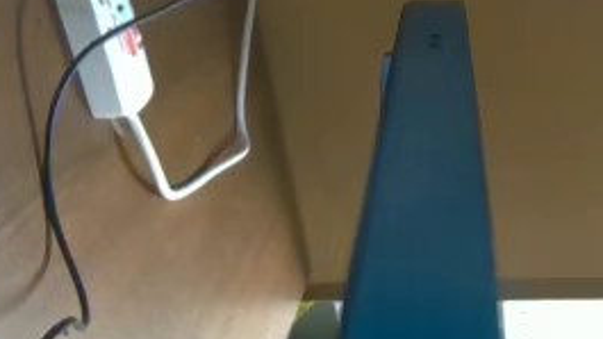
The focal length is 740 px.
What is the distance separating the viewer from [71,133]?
0.532 metres

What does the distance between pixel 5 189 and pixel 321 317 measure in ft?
2.254

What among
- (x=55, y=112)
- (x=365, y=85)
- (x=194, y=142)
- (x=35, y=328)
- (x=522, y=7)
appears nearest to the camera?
(x=35, y=328)

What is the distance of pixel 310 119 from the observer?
3.178ft

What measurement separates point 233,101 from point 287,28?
15.0 centimetres

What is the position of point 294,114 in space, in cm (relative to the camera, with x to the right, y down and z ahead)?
(-0.4, -6.9, 97.2)

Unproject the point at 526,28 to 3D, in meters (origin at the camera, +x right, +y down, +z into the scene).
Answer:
(0.261, -0.165, 0.835)

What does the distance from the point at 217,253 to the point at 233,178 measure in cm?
9.2

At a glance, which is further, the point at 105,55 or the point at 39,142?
the point at 105,55

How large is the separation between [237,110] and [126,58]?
28.1 centimetres

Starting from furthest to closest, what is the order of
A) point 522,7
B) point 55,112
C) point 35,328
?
point 522,7 > point 55,112 > point 35,328

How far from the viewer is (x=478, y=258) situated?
76 mm

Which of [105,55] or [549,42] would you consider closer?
[105,55]

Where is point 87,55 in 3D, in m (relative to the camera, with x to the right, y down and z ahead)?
(-0.140, -0.076, 0.538)

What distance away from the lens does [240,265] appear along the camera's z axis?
807mm

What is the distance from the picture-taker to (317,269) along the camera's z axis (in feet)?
3.501

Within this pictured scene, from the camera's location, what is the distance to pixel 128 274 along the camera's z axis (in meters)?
0.585

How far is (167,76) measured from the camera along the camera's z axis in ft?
2.226

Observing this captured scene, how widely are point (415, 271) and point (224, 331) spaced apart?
0.698m

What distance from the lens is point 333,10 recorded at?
0.896m

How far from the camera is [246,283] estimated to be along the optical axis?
0.817 m

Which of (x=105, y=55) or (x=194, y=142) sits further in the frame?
(x=194, y=142)

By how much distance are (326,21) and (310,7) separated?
0.024 meters
